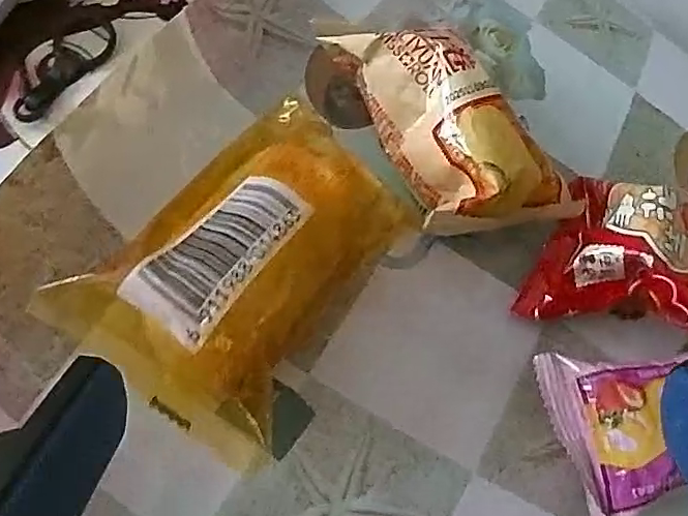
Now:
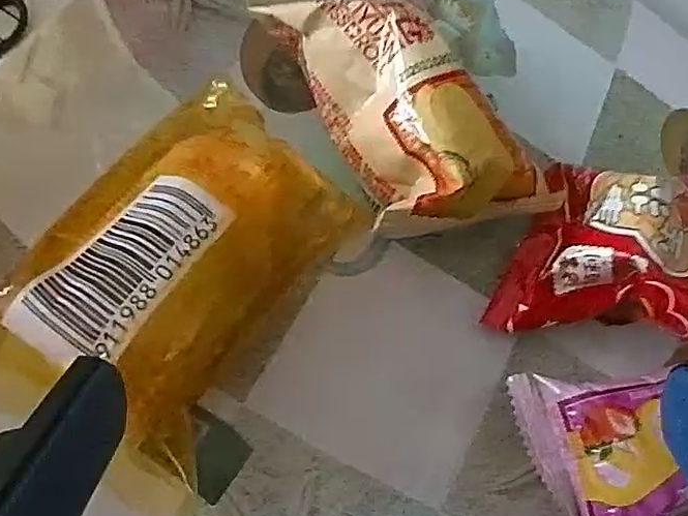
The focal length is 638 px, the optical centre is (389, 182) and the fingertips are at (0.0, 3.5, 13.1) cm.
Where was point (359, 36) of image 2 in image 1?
[412, 64]
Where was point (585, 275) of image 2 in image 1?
[601, 270]
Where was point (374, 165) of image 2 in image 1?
[423, 174]
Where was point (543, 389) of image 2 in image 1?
[564, 367]
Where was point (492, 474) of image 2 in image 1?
[520, 442]
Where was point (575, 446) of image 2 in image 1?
[591, 416]
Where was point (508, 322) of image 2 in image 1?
[535, 310]
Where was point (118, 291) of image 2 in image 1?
[220, 266]
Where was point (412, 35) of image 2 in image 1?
[457, 64]
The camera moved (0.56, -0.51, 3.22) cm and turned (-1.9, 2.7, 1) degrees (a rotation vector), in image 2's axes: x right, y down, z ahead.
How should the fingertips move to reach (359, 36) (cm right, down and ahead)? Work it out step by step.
Match in image 1: (412, 64)
Lens distortion: small
Without the rotation = (412, 64) rotated by (1.9, -2.7, -1) degrees = (380, 42)
Shift in x = 380 - 359 = 21 px
Pixels from centre = 380 - 389 = -9 px
Depth = (focal length · move right - pixels from centre · move ahead) / shift = (638 · 0.56 - (-9) · 3.22) / 21 = (357.28 - (-28.98)) / 21 = 386.26 / 21 = 18.4 cm
Right of the camera = (x - centre x) · depth / focal length = (359 - 389) · 18.4 / 638 = -0.9 cm
Down from the camera = (y - centre y) · depth / focal length = (36 - 182) · 18.4 / 638 = -4.2 cm
Offset = (right, down, depth) - fingertips = (-0.9, -4.2, 18.4) - (0.0, 3.5, 13.1) = (-0.9, -7.7, 5.3) cm
Between the fingers? no
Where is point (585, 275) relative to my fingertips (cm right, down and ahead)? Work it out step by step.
Match in image 1: (601, 270)
Lens distortion: small
Without the rotation = (601, 270) rotated by (1.9, -2.7, -1) degrees = (569, 244)
Shift in y = 244 - 275 = -31 px
Pixels from centre = 244 - 182 = 62 px
Depth = (focal length · move down - pixels from centre · move ahead) / shift = (638 · (-0.51) - 62 · 3.22) / (-31) = (-325.38 - 199.64) / (-31) = -525.02 / (-31) = 16.9 cm
Right of the camera ≈ 5.4 cm
Down from the camera ≈ 2.6 cm
Offset = (right, down, depth) - fingertips = (5.4, 2.6, 16.9) - (0.0, 3.5, 13.1) = (5.4, -0.9, 3.8) cm
Between the fingers? no
